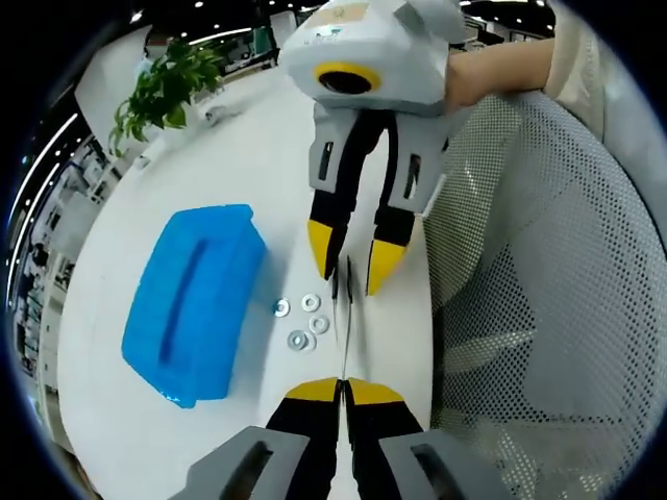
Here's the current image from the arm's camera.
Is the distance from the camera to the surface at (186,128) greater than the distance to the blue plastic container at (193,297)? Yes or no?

Yes.

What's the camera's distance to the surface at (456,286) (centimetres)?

Approximately 18.6 centimetres.

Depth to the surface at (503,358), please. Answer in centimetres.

Approximately 12.5 centimetres.

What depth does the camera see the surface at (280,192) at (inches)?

Approximately 9.7 inches.

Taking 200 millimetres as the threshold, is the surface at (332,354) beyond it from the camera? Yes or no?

No.

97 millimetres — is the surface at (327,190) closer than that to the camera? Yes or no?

No.

